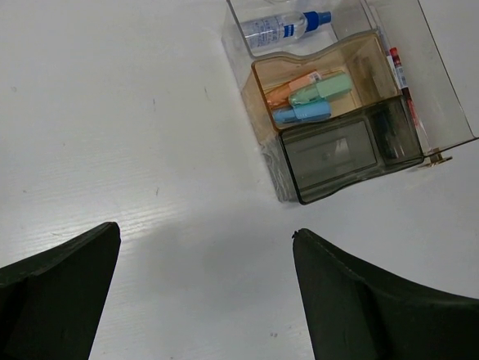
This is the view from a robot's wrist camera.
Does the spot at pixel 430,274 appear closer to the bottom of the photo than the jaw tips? Yes.
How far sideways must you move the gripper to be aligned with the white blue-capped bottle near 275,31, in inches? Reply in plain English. Taken left-right from the claw, the white blue-capped bottle near 275,31 is located 2.8 inches to the right.
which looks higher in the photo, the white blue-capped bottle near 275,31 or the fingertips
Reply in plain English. The white blue-capped bottle near 275,31 is higher in the photo.
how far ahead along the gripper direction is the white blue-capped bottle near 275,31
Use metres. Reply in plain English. Counting only the direction the gripper points, the white blue-capped bottle near 275,31 is ahead of the jaw tips by 0.311 metres.
